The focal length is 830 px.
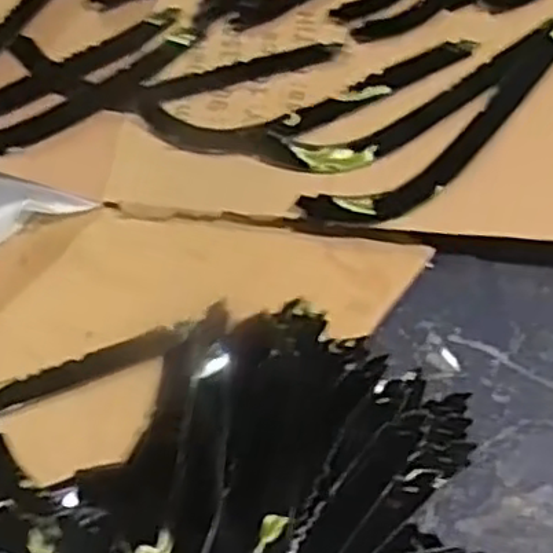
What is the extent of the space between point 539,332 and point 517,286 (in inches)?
1.31

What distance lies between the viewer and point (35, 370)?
43.0 cm

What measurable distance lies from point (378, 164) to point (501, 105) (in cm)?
8.1

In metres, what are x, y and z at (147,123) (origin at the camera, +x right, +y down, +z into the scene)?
(-0.082, -0.097, 0.528)

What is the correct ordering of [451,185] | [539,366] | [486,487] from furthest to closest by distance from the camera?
[451,185] > [539,366] > [486,487]

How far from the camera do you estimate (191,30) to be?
0.565 metres

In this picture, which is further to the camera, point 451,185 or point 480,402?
point 451,185

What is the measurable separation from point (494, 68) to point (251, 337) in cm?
23.8

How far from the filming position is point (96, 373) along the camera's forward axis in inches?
17.00

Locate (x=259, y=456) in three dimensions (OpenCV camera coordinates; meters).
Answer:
(-0.008, 0.080, 0.361)

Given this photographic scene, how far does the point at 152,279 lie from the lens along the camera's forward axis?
46.7cm

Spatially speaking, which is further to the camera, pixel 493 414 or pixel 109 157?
pixel 109 157

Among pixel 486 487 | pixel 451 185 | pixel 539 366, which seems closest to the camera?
pixel 486 487

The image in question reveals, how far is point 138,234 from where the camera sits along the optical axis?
1.605 feet

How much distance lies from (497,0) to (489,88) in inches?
2.87

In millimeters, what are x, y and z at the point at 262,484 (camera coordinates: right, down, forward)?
(-7, 90, 352)

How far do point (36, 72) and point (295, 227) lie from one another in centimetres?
19.7

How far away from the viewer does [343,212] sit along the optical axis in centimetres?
49.6

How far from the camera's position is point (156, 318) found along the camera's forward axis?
1.479 feet

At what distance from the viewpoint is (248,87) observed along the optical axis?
0.540 m

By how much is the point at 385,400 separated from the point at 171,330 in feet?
0.404

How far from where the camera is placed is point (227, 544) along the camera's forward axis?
0.324 m

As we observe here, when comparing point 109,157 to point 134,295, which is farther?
point 109,157
